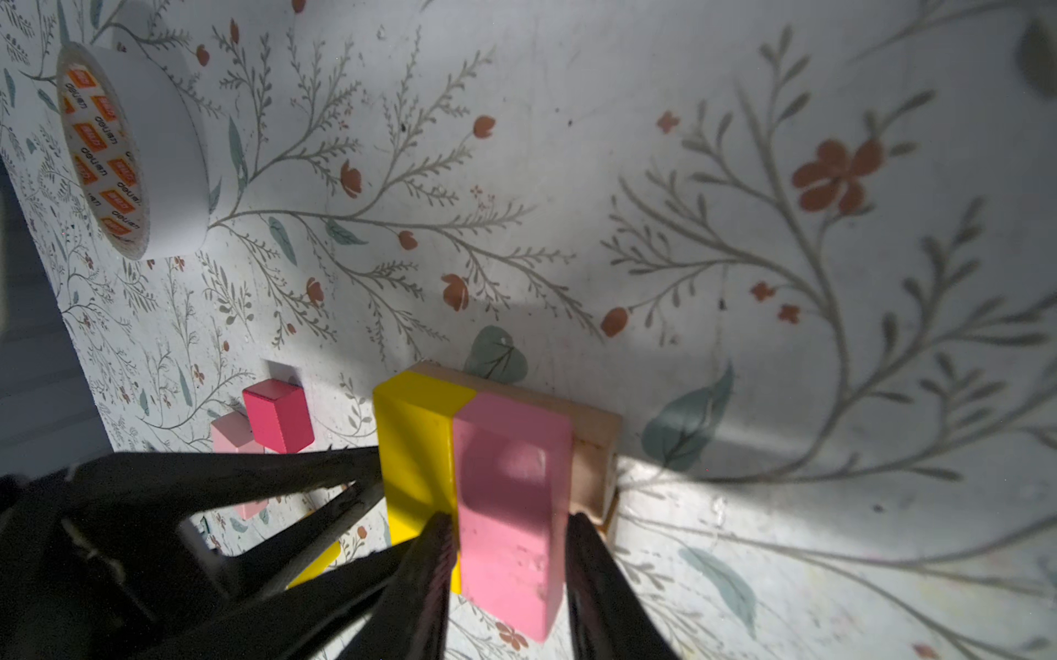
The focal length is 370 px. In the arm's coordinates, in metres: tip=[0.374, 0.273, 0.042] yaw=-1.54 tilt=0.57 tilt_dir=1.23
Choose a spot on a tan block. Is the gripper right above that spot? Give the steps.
Tan block: pixel (596, 424)
Spot straight below the gripper: (509, 528)
Gap right in the image ≈ 0.016 m
Gap up in the image ≈ 0.022 m
Image right, in the arm's axes = (cos(yaw), sin(yaw)) = (cos(-1.54), sin(-1.54)) = (0.031, -1.000)
Image up, in the arm's axes = (-sin(yaw), cos(yaw)) = (1.000, 0.031)
Move = gap right · image right + gap up · image up = 0.016 · (0.031, -1.000) + 0.022 · (1.000, 0.031) = (0.022, -0.015) m
New position = tip + move = (0.374, 0.273) + (0.022, -0.015) = (0.396, 0.258) m
Distance to move = √(0.022² + (-0.015)²) = 0.027 m
Lined up (within 0.02 m)? 0.027 ≥ 0.02, so no
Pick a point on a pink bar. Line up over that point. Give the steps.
Pink bar: pixel (512, 438)
Spot straight below the gripper: (509, 528)
Gap right in the image ≈ 0.002 m
Gap up in the image ≈ 0.025 m
Image right, in the arm's axes = (cos(yaw), sin(yaw)) = (cos(-1.54), sin(-1.54)) = (0.031, -1.000)
Image up, in the arm's axes = (-sin(yaw), cos(yaw)) = (1.000, 0.031)
Move = gap right · image right + gap up · image up = 0.002 · (0.031, -1.000) + 0.025 · (1.000, 0.031) = (0.025, -0.001) m
New position = tip + move = (0.374, 0.273) + (0.025, -0.001) = (0.399, 0.272) m
Distance to move = √(0.025² + (-0.001)²) = 0.025 m
Lined up before moving (within 0.02 m)? 0.025 ≥ 0.02, so no
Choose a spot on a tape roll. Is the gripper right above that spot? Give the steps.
Tape roll: pixel (137, 161)
Spot straight below the gripper: (509, 528)
Gap right in the image ≈ -0.185 m
Gap up in the image ≈ 0.095 m
Image right, in the arm's axes = (cos(yaw), sin(yaw)) = (cos(-1.54), sin(-1.54)) = (0.031, -1.000)
Image up, in the arm's axes = (-sin(yaw), cos(yaw)) = (1.000, 0.031)
Move = gap right · image right + gap up · image up = -0.185 · (0.031, -1.000) + 0.095 · (1.000, 0.031) = (0.089, 0.188) m
New position = tip + move = (0.374, 0.273) + (0.089, 0.188) = (0.463, 0.461) m
Distance to move = √(0.089² + 0.188²) = 0.208 m
Lined up (within 0.02 m)? 0.208 ≥ 0.02, so no
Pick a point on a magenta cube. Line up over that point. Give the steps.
Magenta cube: pixel (277, 406)
Spot straight below the gripper: (509, 528)
Gap right in the image ≈ -0.137 m
Gap up in the image ≈ -0.010 m, after correcting for the viewing angle (in raw pixels, the point is above the landing spot)
Image right, in the arm's axes = (cos(yaw), sin(yaw)) = (cos(-1.54), sin(-1.54)) = (0.031, -1.000)
Image up, in the arm's axes = (-sin(yaw), cos(yaw)) = (1.000, 0.031)
Move = gap right · image right + gap up · image up = -0.137 · (0.031, -1.000) + (-0.010) · (1.000, 0.031) = (-0.014, 0.137) m
New position = tip + move = (0.374, 0.273) + (-0.014, 0.137) = (0.360, 0.410) m
Distance to move = √((-0.014)² + 0.137²) = 0.138 m
Lined up before moving (within 0.02 m)? 0.138 ≥ 0.02, so no
